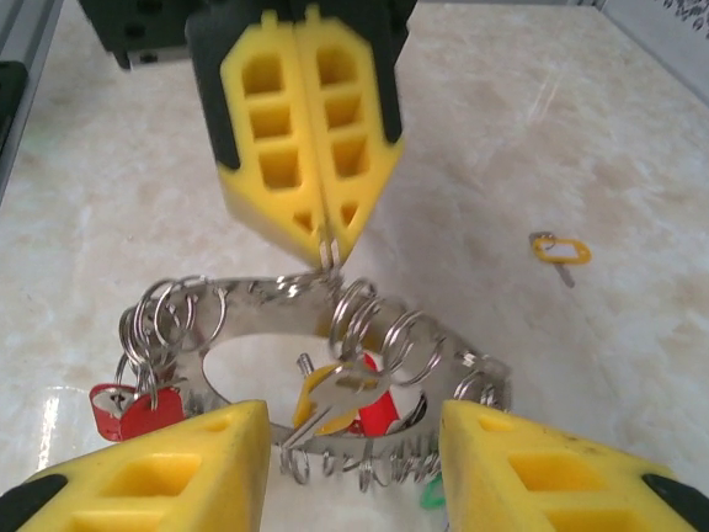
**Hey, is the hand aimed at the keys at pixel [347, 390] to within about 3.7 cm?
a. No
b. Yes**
b

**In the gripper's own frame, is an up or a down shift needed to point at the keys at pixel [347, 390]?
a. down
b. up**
a

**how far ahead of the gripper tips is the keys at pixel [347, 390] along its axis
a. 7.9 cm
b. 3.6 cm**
b

